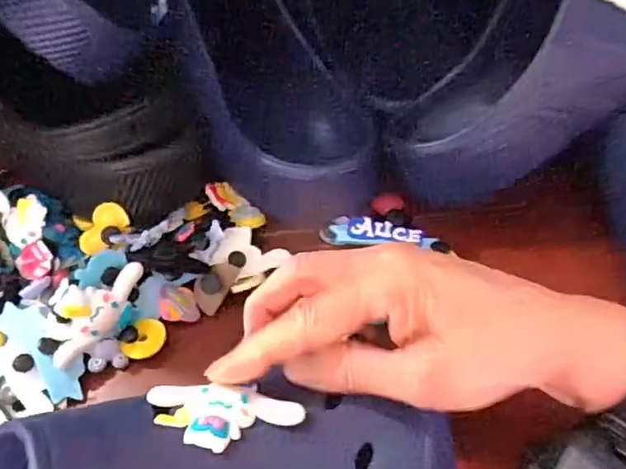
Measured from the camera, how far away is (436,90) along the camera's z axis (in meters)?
0.38

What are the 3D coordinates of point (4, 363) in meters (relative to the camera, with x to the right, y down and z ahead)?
(-0.161, 0.068, 0.311)

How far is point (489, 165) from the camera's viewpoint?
0.35 metres

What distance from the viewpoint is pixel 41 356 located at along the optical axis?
30.9 centimetres

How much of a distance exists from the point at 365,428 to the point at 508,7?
279 mm

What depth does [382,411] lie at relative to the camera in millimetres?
229

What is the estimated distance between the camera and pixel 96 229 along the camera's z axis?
1.141 feet

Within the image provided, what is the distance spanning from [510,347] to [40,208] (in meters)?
0.29

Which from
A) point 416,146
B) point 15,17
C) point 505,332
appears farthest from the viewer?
point 416,146

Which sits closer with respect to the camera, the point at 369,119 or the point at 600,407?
the point at 600,407

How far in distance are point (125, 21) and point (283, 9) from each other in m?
0.10

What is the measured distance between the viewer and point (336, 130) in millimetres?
388

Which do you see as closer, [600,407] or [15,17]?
[600,407]

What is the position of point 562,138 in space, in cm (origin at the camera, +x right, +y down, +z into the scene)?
(14.9, -5.7, 33.6)

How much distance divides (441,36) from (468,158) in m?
0.09

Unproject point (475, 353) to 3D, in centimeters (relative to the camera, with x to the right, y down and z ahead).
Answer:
(6.2, 4.5, 21.2)

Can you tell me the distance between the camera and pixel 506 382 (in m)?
0.21

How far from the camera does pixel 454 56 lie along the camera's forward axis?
0.37m

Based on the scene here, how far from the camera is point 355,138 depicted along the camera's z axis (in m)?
0.39

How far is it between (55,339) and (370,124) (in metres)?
0.23

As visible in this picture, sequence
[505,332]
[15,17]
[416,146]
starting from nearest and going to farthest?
[505,332] → [15,17] → [416,146]

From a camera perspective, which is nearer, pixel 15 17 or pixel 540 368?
pixel 540 368

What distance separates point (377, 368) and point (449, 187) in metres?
0.18
